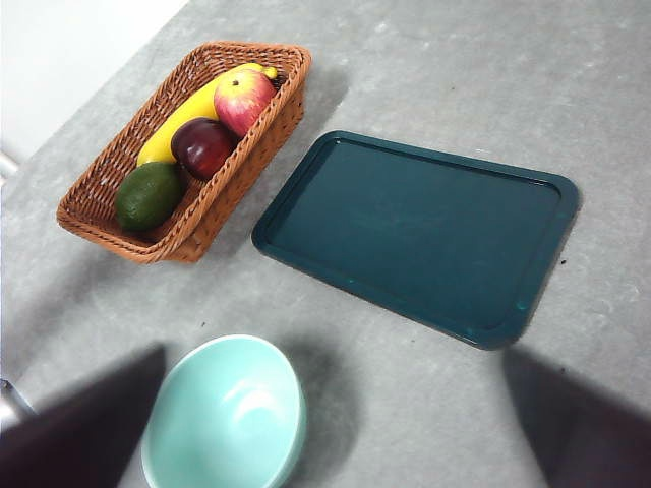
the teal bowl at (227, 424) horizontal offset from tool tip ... 8.5 cm to the left
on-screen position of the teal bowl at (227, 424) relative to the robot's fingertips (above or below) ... below
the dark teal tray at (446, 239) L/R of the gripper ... right
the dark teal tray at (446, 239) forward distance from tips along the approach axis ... 26.0 cm
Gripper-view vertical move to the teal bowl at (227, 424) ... down
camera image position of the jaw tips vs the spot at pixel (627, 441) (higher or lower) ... higher
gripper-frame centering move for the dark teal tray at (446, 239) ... 9.5 cm to the right, 6.6 cm down
